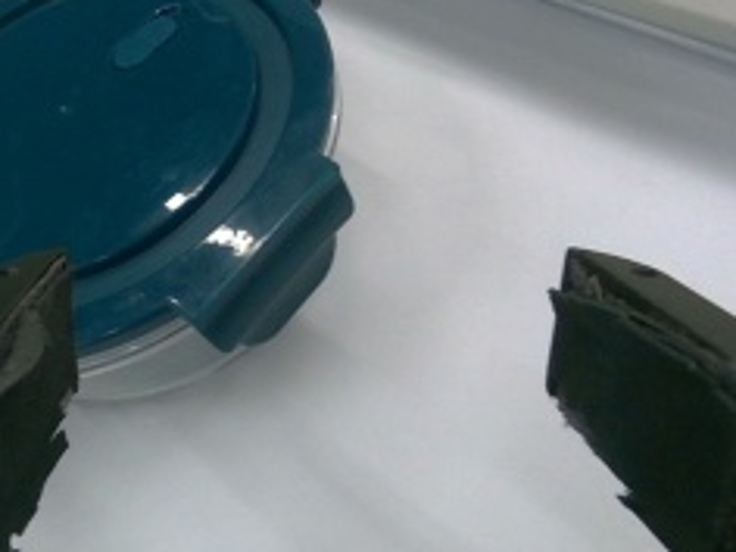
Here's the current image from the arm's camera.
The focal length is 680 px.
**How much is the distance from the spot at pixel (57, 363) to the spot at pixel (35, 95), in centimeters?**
I get 12 cm.

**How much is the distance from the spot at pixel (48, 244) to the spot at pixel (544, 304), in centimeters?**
I get 14 cm.

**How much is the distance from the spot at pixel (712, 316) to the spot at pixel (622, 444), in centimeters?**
I get 2 cm.

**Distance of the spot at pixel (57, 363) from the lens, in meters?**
About 0.09 m from the camera.

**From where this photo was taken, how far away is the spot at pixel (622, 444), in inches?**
Roughly 4 in.

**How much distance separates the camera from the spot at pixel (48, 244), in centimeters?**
The spot at pixel (48, 244) sits about 15 cm away.

